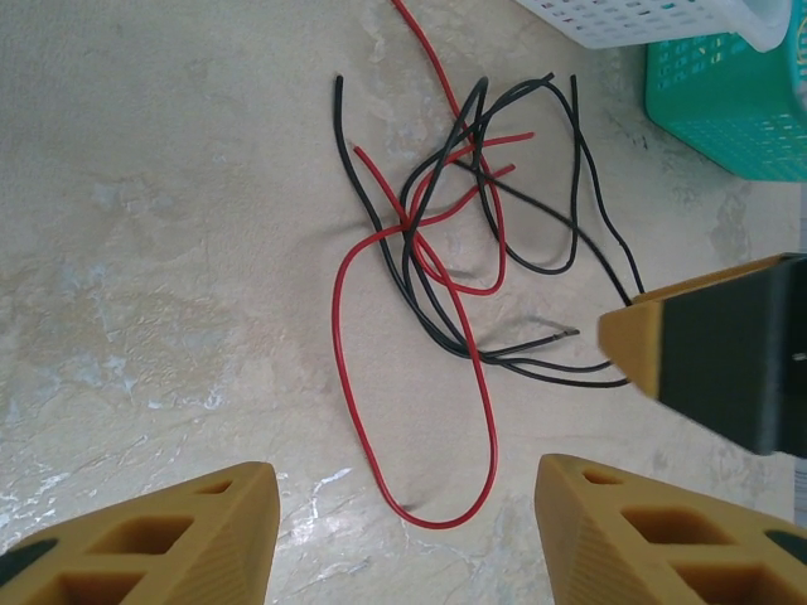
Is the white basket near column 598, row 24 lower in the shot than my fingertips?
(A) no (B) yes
(A)
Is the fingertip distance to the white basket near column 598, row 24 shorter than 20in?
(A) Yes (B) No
(A)
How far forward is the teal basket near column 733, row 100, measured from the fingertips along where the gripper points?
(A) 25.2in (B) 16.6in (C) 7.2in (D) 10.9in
(D)
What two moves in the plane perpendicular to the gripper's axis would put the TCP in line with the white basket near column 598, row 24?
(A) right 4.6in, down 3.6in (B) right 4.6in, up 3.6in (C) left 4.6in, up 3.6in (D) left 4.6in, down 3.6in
(B)
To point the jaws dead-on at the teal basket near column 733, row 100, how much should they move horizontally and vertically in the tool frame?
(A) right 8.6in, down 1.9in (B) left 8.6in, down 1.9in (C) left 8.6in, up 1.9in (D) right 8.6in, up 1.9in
(D)
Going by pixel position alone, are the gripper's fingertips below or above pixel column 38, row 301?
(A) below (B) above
(A)
